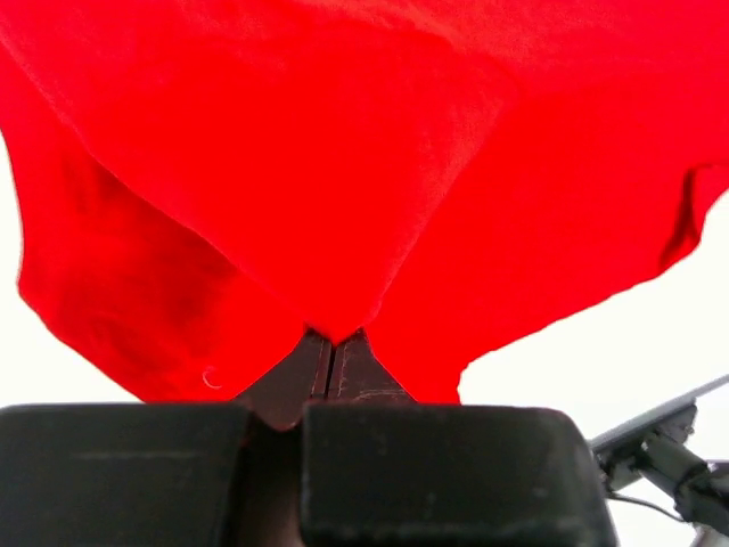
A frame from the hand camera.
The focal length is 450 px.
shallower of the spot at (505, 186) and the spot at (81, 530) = The spot at (81, 530)
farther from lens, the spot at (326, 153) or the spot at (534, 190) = The spot at (534, 190)
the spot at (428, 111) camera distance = 25.7cm
